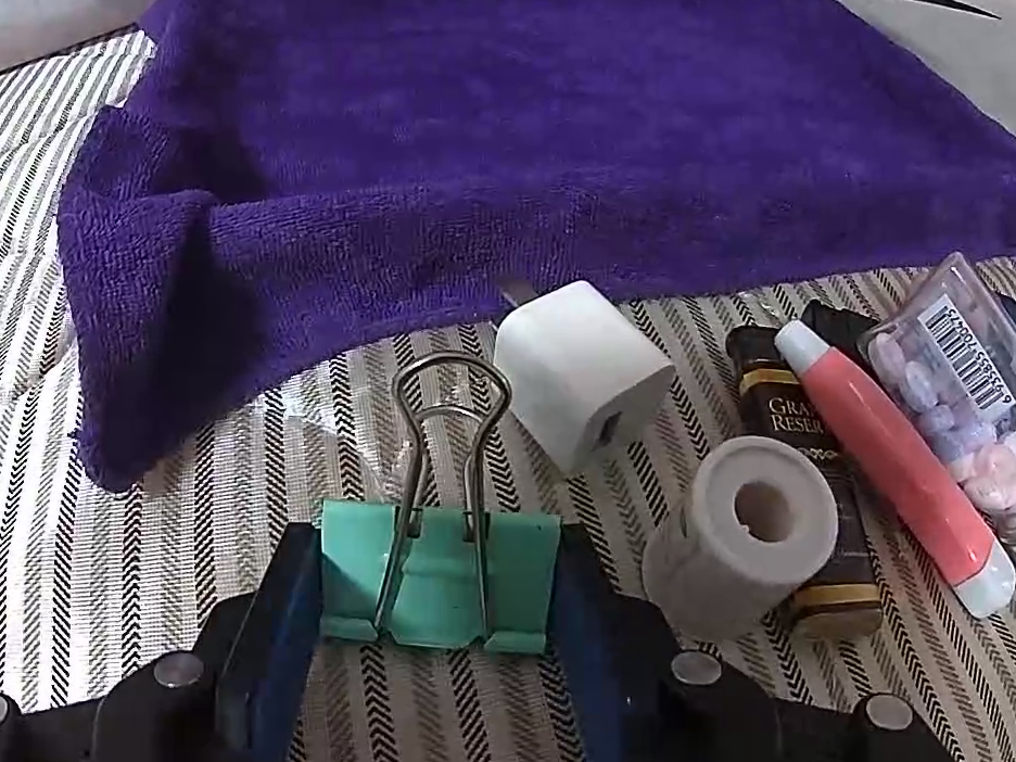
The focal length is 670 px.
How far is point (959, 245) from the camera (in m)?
0.183
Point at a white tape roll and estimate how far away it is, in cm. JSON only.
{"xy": [749, 533], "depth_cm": 10.0}
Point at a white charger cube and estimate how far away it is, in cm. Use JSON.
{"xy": [586, 377], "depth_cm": 12.4}
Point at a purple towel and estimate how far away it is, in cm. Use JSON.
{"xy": [357, 131], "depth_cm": 21.2}
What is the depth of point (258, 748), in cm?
6.7
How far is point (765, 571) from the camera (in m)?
0.096
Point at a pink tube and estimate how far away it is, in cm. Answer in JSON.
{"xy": [870, 426], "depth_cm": 12.6}
